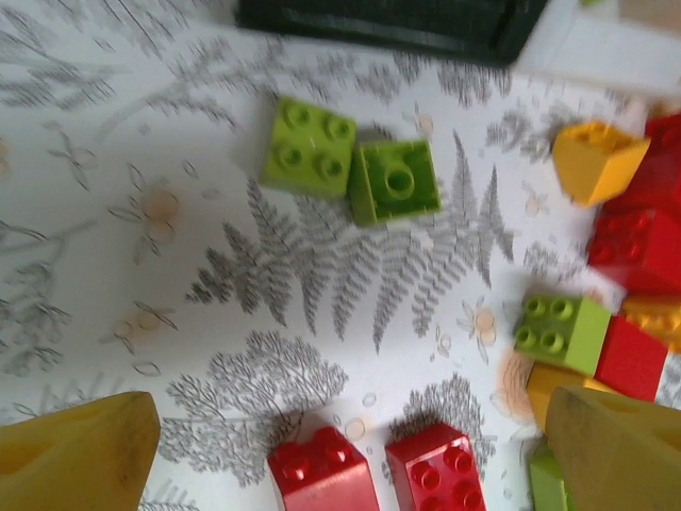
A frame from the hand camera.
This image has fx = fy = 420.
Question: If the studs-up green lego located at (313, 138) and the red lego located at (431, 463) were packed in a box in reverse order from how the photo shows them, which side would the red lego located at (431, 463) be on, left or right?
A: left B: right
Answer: A

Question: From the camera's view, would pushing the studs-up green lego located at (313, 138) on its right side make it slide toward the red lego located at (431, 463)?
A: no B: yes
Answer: A

